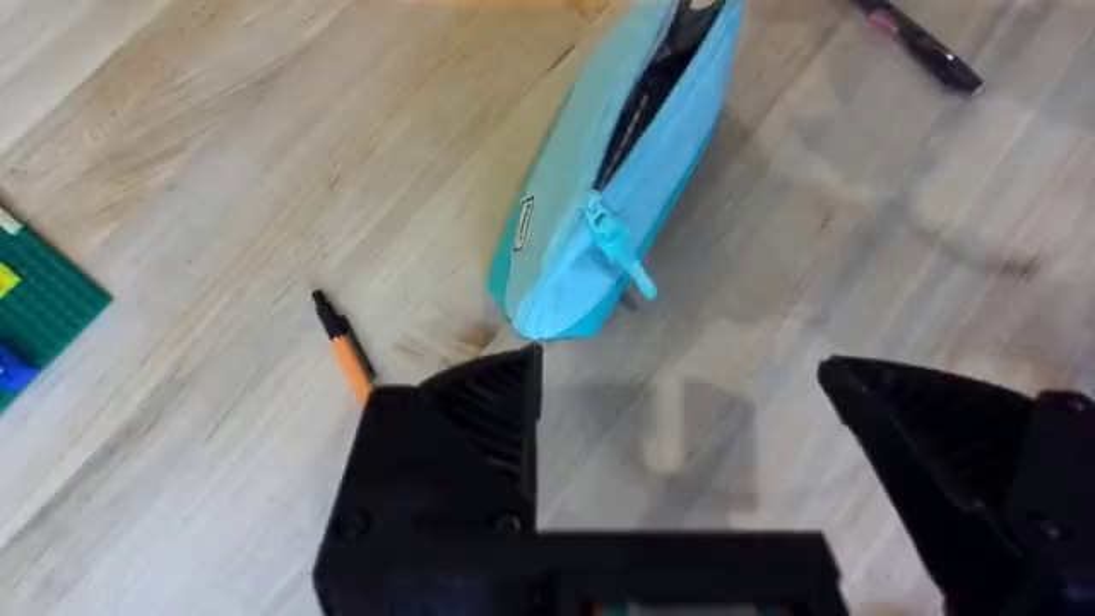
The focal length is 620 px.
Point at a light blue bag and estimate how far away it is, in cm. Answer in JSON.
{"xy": [625, 144], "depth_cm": 32.6}
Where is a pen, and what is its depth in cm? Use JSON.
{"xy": [336, 324], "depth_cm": 37.9}
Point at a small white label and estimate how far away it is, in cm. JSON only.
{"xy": [526, 202], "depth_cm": 36.5}
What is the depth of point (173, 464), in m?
0.366
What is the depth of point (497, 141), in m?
0.417
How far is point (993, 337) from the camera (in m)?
0.408
